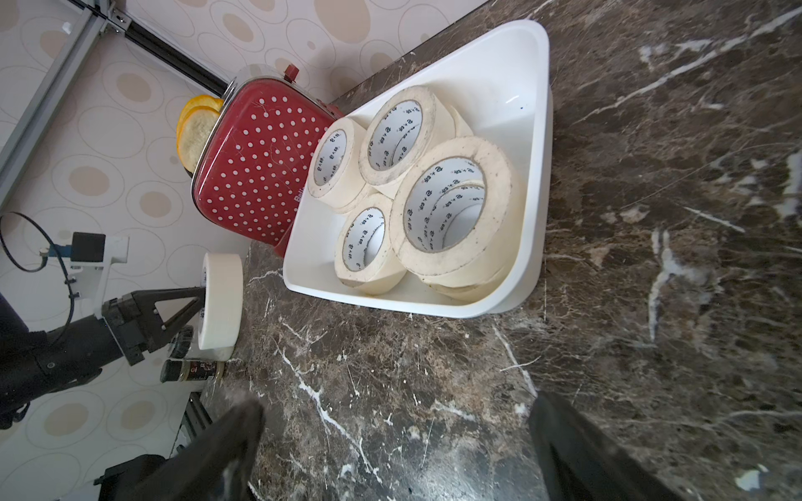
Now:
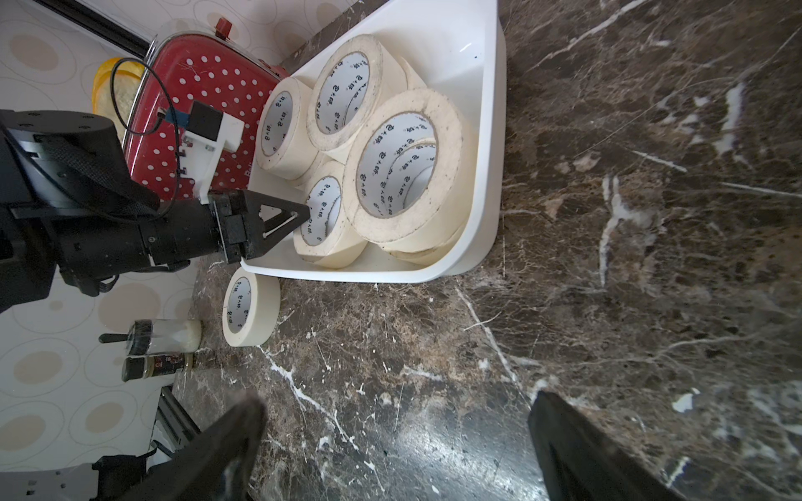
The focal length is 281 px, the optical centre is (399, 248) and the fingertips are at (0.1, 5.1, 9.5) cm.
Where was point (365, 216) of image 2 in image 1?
[410, 249]
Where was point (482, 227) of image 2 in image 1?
[528, 271]
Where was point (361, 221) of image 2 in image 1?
[407, 253]
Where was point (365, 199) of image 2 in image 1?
[411, 233]
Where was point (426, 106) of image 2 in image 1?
[476, 153]
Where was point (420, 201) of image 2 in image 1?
[466, 240]
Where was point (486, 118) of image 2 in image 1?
[535, 170]
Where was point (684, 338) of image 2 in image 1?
[747, 408]
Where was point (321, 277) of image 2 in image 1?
[357, 301]
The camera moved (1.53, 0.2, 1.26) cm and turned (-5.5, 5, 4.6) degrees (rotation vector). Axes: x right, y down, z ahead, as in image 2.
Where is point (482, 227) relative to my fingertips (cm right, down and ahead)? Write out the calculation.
In image 1: (528, 271)
Lens distortion: small
With the camera's turn undone = (528, 271) rotated by (5.5, -5, -4.6) degrees = (500, 235)
Shift in x = 500 − 482 = 18 px
Pixels from centre = 500 − 399 = 101 px
Depth = (focal length × move right − pixels from centre × move ahead) / shift = (281 × 1.53 − 101 × 1.26) / 18 = (429.93 − 127.26) / 18 = 302.67 / 18 = 16.8 cm
Right of the camera = (x − centre x) × depth / focal length = (482 − 399) × 16.8 / 281 = 5.0 cm
Down from the camera = (y − centre y) × depth / focal length = (227 − 248) × 16.8 / 281 = -1.3 cm
Offset = (right, down, depth) − fingertips = (5.0, -1.3, 16.8) − (0.1, 5.1, 9.5) = (4.9, -6.4, 7.3) cm
Between the fingers? no
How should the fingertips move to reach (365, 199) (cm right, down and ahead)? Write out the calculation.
In image 1: (411, 233)
Lens distortion: small
With the camera's turn undone = (411, 233) rotated by (5.5, -5, -4.6) degrees = (384, 206)
Shift in x = 384 − 365 = 19 px
Pixels from centre = 384 − 399 = -15 px
Depth = (focal length × move right − pixels from centre × move ahead) / shift = (281 × 1.53 − (-15) × 1.26) / 19 = (429.93 − (-18.9)) / 19 = 448.83 / 19 = 23.6 cm
Right of the camera ≈ -2.9 cm
Down from the camera ≈ -3.9 cm
Offset = (right, down, depth) − fingertips = (-2.9, -3.9, 23.6) − (0.1, 5.1, 9.5) = (-3.0, -9.0, 14.1) cm
Between the fingers? no
